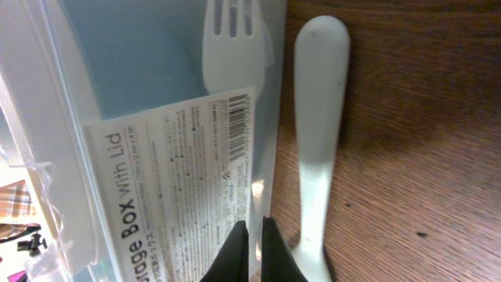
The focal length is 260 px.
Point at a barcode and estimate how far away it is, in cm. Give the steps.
Position in the image: (239, 101)
Edges: (239, 95), (239, 158)
Apparent size = 158 − 95 = 63 px
Actual size ≈ 2.6 cm
Distance = focal length × actual size ÷ apparent size = 260 × 2.6 ÷ 63 = 10.7 cm
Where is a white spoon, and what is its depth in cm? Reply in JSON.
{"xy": [322, 42], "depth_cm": 9.6}
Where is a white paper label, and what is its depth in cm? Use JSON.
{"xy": [173, 150], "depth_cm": 8.1}
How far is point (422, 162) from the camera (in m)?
0.086
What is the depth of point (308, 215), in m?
0.127
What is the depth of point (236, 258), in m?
0.066
